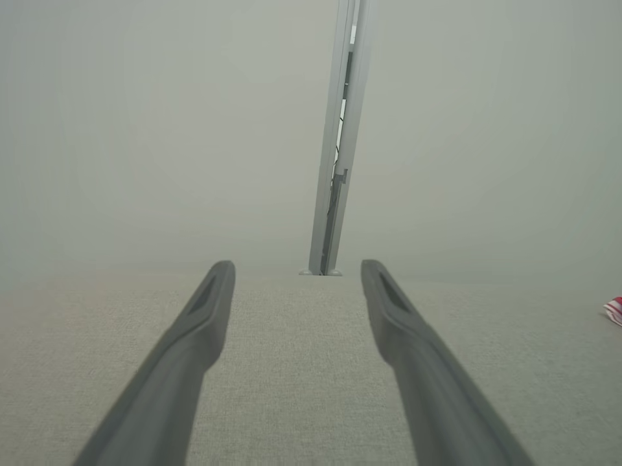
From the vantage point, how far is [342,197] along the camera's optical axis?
75.9cm

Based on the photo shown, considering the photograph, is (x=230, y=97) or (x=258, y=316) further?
(x=230, y=97)

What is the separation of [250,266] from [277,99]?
15.13 inches

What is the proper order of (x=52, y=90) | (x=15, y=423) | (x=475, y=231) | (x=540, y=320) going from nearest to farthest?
(x=15, y=423)
(x=540, y=320)
(x=52, y=90)
(x=475, y=231)

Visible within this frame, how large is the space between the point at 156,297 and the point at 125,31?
526 mm

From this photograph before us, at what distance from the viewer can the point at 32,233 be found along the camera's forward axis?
0.703 metres

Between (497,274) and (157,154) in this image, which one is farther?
(497,274)

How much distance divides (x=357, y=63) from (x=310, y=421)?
25.94 inches

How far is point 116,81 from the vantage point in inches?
24.41

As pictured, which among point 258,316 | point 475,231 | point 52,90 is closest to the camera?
point 258,316

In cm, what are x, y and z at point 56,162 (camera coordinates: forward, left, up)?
(65.9, 54.3, 15.1)

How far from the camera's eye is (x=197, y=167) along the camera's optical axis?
0.693m

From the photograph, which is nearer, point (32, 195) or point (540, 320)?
point (540, 320)

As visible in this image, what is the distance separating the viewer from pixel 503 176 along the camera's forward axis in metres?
0.772

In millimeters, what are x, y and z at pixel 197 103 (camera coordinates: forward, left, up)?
(650, 229, 263)

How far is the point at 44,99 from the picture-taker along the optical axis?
0.615 meters

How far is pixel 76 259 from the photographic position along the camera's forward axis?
73.5 centimetres

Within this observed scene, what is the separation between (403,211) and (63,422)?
725 millimetres

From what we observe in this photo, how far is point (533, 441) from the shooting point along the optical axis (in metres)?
0.242

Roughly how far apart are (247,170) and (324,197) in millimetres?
185

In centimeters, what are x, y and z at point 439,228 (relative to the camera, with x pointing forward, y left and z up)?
(80.6, -32.4, 1.0)

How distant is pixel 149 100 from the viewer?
63.8cm

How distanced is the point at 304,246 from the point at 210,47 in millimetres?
462
